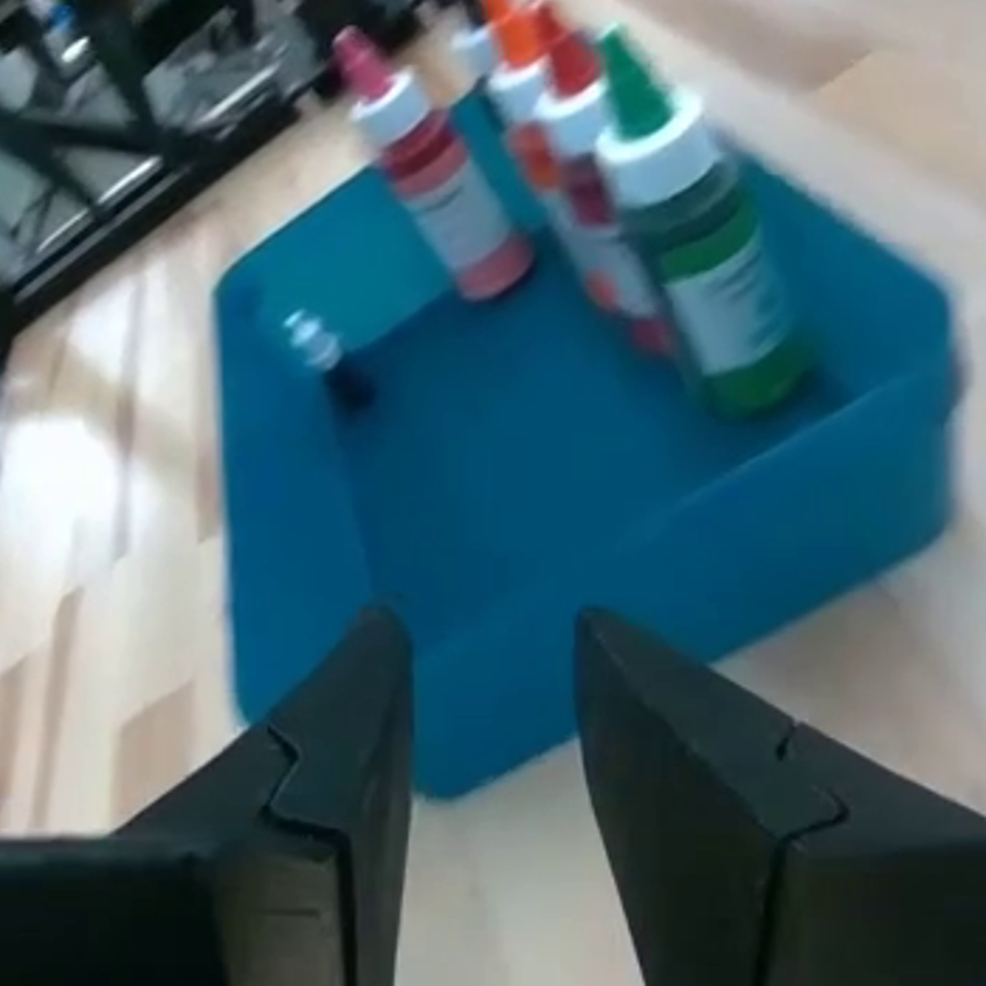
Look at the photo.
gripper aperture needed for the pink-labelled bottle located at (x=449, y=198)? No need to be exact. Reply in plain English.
The width of the pink-labelled bottle located at (x=449, y=198) is 31 millimeters.
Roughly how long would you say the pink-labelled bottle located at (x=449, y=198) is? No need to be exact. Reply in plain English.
Based on the photo, the length of the pink-labelled bottle located at (x=449, y=198) is estimated at 120 millimeters.
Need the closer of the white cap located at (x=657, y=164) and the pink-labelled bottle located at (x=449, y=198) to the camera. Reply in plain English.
Comparing the white cap located at (x=657, y=164) and the pink-labelled bottle located at (x=449, y=198), the smaller distance from the camera belongs to the white cap.
